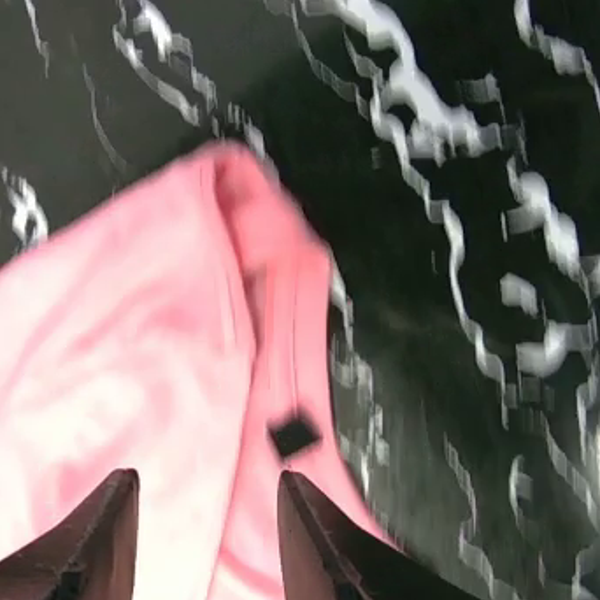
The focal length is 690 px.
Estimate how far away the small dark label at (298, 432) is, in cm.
26.1
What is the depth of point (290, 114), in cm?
22.9
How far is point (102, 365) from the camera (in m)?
0.288
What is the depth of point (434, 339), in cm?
23.4
